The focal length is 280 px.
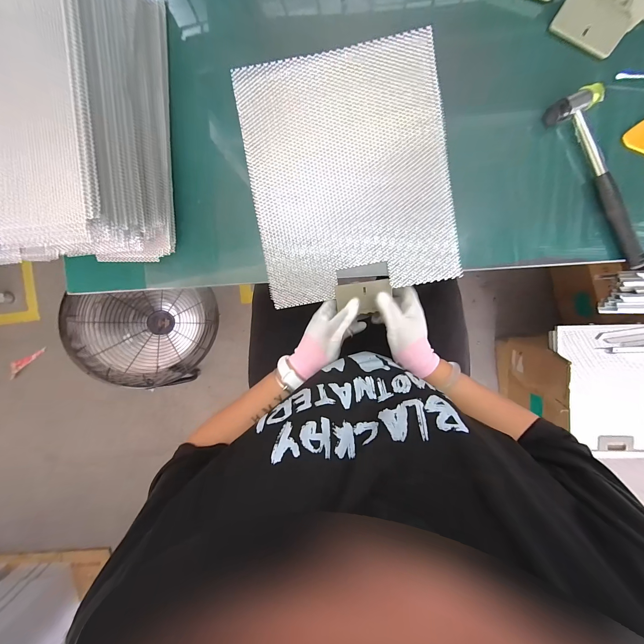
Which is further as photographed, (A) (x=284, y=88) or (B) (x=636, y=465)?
(B) (x=636, y=465)

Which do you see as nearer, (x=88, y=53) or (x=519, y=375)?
(x=88, y=53)

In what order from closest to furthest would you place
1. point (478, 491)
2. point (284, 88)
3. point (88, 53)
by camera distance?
point (478, 491), point (88, 53), point (284, 88)

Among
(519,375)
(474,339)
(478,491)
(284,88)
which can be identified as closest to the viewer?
(478,491)

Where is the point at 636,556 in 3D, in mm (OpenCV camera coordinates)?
(202, 150, 178)

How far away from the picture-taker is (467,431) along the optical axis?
0.256 meters

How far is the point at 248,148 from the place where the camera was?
38.8 cm

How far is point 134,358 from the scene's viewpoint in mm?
853

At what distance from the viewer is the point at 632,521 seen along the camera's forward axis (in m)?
0.205

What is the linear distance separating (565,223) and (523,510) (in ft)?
2.306

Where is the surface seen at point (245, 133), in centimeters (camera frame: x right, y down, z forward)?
(-10.7, -26.3, 38.7)

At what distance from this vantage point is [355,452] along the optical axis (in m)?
0.273

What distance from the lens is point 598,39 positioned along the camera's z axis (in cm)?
35.9

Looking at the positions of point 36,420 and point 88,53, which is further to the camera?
point 36,420

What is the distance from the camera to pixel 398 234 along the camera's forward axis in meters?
0.401

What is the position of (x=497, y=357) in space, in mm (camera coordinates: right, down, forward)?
(689, 139, 1094)

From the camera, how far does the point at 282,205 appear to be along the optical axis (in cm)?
40.0

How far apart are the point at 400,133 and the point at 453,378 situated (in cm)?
35.1

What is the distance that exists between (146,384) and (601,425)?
1505 millimetres

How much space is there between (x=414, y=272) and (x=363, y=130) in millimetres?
214

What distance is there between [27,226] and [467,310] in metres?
1.218

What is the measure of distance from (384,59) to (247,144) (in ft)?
0.714

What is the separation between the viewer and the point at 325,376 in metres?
0.361
